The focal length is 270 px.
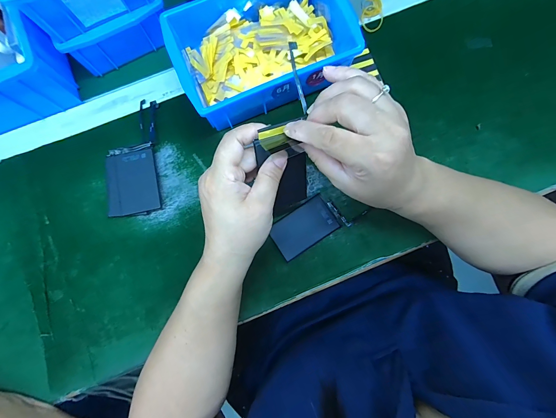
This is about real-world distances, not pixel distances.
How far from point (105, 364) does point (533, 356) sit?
1.325 ft

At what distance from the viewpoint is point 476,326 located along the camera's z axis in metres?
0.23

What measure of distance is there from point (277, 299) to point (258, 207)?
148 mm

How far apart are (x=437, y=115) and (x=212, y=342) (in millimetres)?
373

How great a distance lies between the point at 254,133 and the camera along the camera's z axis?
217 mm

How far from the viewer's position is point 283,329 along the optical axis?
364 mm

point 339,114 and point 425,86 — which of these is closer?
point 339,114

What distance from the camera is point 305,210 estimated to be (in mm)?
325

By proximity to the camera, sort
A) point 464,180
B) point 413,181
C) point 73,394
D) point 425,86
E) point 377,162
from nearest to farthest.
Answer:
1. point 377,162
2. point 413,181
3. point 464,180
4. point 73,394
5. point 425,86

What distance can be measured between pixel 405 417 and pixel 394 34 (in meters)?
0.43

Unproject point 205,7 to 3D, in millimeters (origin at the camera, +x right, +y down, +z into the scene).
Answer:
(-88, -246, 329)

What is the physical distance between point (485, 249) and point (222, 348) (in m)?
0.28

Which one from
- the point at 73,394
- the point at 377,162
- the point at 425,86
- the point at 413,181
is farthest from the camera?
the point at 425,86

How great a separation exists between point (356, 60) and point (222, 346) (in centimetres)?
38.9

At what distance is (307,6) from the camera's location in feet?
1.15

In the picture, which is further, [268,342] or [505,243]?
[268,342]

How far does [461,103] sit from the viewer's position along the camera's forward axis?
0.35m

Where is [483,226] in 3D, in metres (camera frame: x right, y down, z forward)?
(0.196, 0.016, 0.257)

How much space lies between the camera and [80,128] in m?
0.35

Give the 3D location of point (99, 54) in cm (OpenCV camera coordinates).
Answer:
(-22.3, -19.3, 33.7)

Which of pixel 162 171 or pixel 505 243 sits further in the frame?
pixel 162 171

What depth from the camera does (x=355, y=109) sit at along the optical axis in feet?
0.60

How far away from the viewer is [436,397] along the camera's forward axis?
18.9 centimetres
